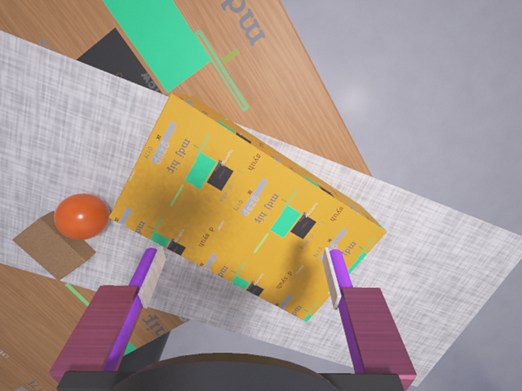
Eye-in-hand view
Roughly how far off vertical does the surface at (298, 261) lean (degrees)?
90°
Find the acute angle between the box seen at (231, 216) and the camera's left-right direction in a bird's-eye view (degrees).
33°
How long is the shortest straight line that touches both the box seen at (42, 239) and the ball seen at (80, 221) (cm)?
1.5 cm
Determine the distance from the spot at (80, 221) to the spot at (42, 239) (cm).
6.6 cm
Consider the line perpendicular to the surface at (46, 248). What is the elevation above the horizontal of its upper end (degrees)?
90°
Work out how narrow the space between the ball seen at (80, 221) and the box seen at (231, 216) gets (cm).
2.6 cm
